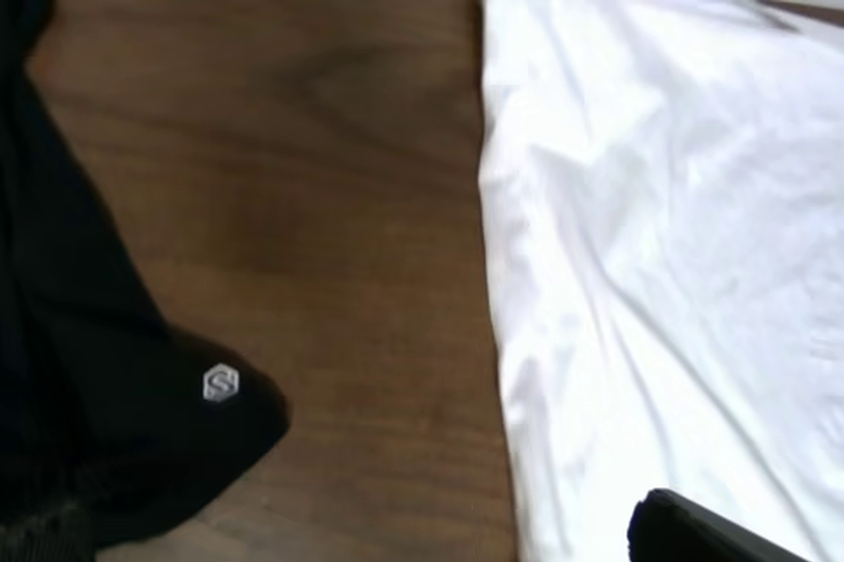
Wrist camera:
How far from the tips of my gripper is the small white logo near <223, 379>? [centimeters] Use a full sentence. The small white logo near <223, 379> sits 20.3 centimeters from the gripper's fingertips.
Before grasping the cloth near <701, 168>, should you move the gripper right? yes
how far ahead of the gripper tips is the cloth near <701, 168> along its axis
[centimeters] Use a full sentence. Only counting the approach direction, the cloth near <701, 168> is forward of the fingertip plane by 28.7 centimeters.
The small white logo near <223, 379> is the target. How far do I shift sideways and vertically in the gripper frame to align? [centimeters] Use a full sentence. To line the gripper up with the small white logo near <223, 379> in its own frame, it should move 6.9 centimeters left and 8.1 centimeters down.
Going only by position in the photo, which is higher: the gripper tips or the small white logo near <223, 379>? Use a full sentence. The small white logo near <223, 379> is higher in the photo.
